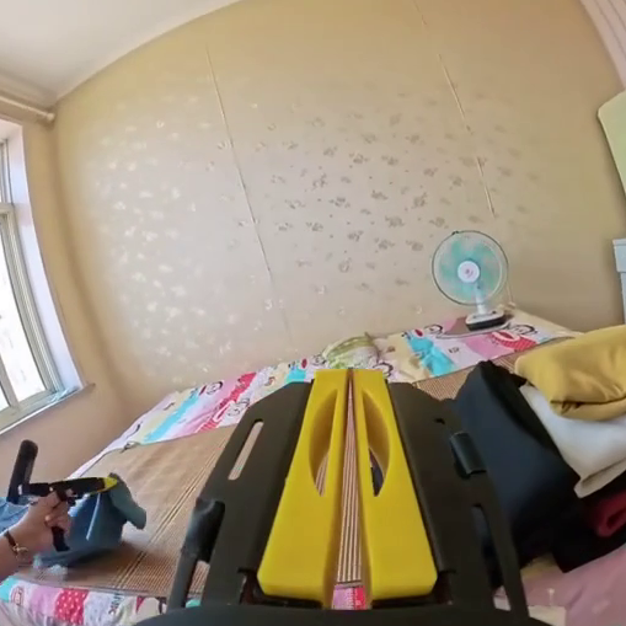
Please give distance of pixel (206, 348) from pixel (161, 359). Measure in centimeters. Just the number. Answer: 34.9
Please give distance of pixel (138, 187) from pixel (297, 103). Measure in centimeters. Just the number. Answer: 109.9
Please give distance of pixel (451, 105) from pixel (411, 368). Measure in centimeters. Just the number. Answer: 149.5
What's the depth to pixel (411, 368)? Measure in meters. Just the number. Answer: 1.266
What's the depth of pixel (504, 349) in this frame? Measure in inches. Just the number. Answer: 44.7
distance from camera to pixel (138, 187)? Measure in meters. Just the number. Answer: 2.051
